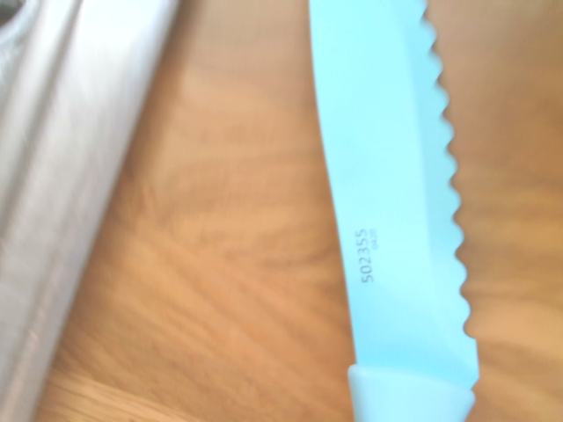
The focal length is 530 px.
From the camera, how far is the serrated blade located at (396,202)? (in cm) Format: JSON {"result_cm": 15.4}
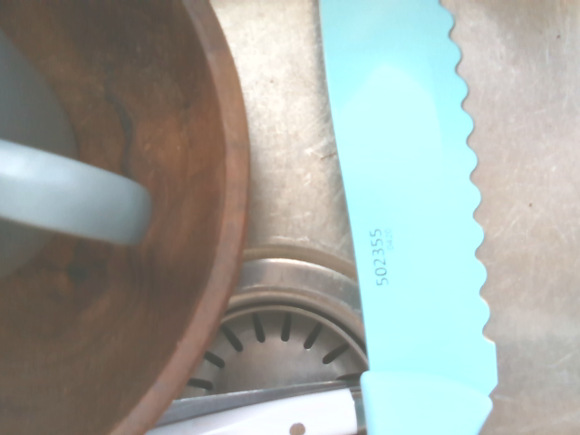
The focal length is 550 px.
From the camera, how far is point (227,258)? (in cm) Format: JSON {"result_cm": 12.8}
